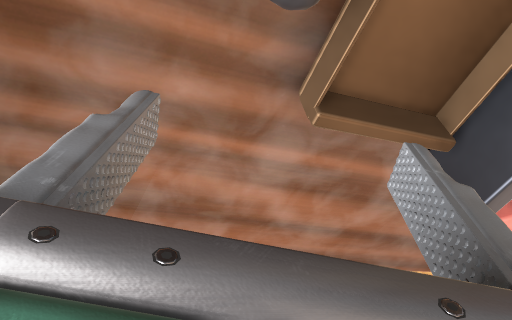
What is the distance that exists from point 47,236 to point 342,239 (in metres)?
0.402

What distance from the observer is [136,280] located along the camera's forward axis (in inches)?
2.45

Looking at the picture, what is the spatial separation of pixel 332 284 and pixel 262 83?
0.219 m

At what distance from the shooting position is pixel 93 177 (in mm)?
113

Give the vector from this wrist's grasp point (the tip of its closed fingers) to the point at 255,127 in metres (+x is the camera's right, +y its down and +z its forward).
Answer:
(-0.011, -0.016, 0.117)

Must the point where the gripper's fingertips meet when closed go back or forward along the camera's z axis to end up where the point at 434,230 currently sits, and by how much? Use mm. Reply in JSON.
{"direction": "back", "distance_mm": 46}

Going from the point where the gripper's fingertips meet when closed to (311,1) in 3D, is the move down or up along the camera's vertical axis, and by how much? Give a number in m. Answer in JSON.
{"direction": "up", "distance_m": 0.063}

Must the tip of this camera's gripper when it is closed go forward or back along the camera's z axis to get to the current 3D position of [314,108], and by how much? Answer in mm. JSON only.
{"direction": "forward", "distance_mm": 72}

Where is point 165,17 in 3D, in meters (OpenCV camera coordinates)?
(-0.052, -0.082, 0.231)

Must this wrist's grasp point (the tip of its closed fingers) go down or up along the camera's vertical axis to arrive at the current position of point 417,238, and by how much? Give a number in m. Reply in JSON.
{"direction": "down", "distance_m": 0.038}

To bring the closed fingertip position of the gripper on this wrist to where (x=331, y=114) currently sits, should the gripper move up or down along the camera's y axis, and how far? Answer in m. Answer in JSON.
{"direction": "up", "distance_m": 0.020}

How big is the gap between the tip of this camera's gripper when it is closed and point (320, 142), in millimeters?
148

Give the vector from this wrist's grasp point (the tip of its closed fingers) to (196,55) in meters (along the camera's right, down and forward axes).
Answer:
(-0.048, -0.057, 0.067)

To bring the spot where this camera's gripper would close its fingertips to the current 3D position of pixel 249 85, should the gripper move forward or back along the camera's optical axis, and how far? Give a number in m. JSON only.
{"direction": "forward", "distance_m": 0.090}

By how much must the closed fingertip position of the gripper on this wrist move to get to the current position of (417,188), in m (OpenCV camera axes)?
(0.054, 0.020, -0.026)

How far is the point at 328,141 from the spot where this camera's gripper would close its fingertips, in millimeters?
150

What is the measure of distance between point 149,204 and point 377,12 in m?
0.231

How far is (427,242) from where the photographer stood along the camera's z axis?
0.467 ft

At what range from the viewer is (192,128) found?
0.293m

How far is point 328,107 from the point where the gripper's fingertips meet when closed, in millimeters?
88
